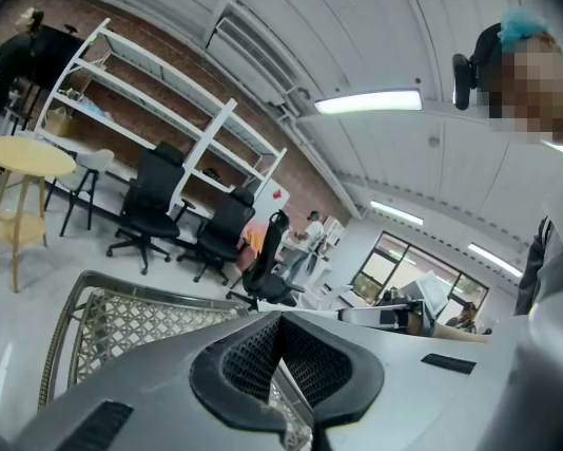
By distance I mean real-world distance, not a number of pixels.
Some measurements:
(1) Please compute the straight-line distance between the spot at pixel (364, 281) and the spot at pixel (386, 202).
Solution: Approximately 2.41 m
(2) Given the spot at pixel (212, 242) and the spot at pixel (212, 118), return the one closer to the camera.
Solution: The spot at pixel (212, 242)
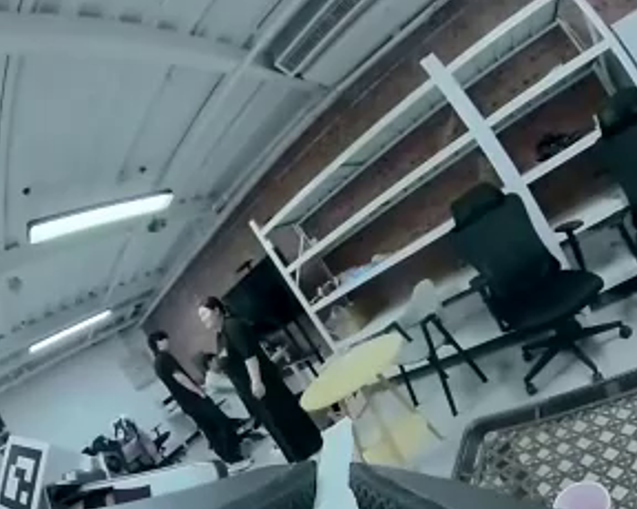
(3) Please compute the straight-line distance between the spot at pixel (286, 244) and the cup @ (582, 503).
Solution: Approximately 3.47 m
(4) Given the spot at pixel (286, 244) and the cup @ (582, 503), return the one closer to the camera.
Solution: The cup @ (582, 503)
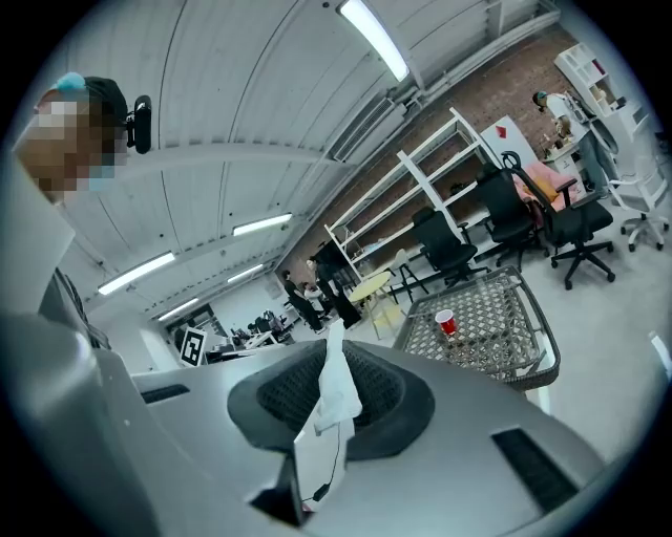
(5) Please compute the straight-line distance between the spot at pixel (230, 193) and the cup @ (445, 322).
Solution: Approximately 2.79 m
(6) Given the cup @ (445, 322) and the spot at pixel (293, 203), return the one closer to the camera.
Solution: The cup @ (445, 322)
